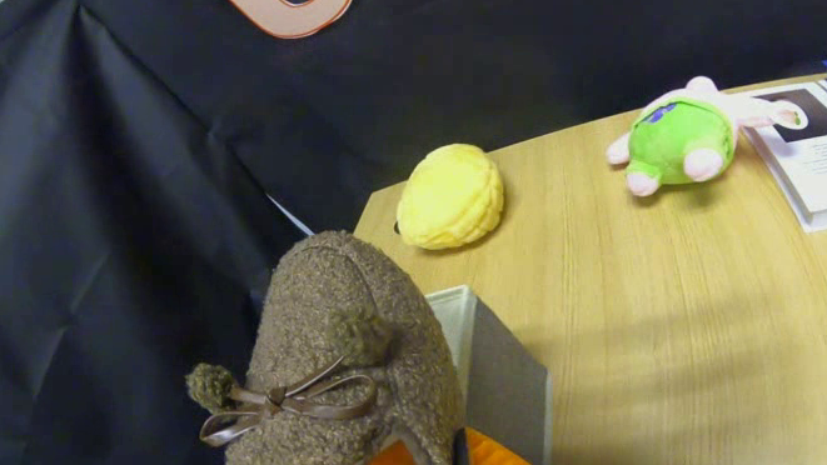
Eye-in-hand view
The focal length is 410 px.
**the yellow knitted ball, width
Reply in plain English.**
The yellow knitted ball: about 14.8 cm.

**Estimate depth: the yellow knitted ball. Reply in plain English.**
I'd estimate 51.9 cm.

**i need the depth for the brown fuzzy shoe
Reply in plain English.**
Maybe 12.3 cm.

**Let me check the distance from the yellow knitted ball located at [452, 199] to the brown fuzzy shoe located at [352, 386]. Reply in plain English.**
Around 42.1 cm, point to point.

